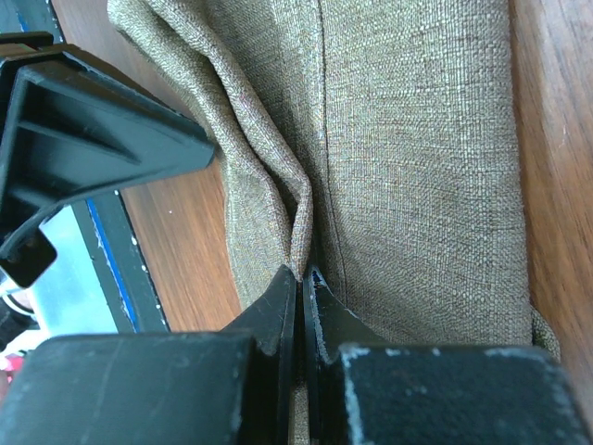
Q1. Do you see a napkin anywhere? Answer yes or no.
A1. yes

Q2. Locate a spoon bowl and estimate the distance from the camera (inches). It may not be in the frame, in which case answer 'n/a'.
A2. n/a

